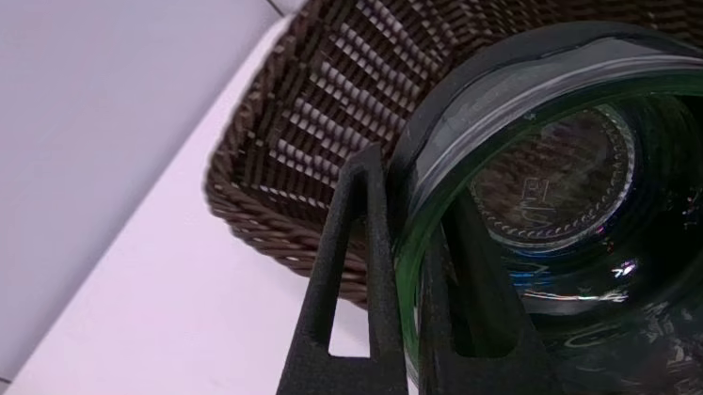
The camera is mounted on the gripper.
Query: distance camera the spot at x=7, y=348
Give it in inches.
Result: 19.7 inches
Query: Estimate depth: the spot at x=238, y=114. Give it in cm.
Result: 30.6 centimetres
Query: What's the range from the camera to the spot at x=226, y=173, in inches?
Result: 11.5 inches
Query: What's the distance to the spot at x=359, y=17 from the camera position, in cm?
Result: 33.3 centimetres
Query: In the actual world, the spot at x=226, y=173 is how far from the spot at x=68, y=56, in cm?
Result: 25.8 centimetres
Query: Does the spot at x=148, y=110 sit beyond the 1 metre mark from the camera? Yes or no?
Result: no
